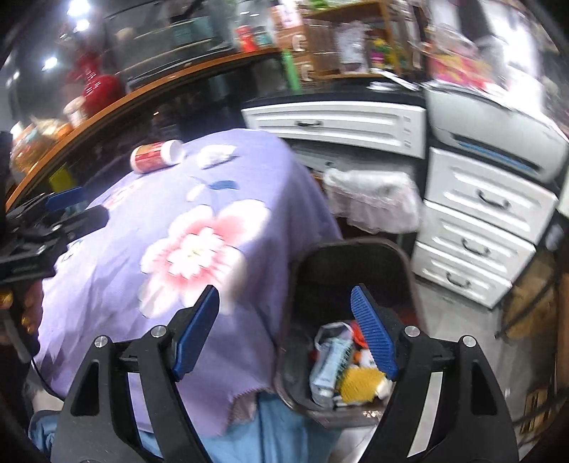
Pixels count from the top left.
From the camera, how far is the spot at (152, 89)? 60.1 cm
From the camera, how far is the spot at (314, 146)? 100.4 cm
What's nearer the camera in this picture, the spot at (159, 321) or the spot at (195, 317)? The spot at (195, 317)
For the log: distance between the spot at (159, 321) and the spot at (314, 146)? 101.1 cm
Depth check: which is nearer the camera, the spot at (368, 318) or the spot at (364, 223)? The spot at (368, 318)
i need the depth for the spot at (324, 372) 36.5 cm
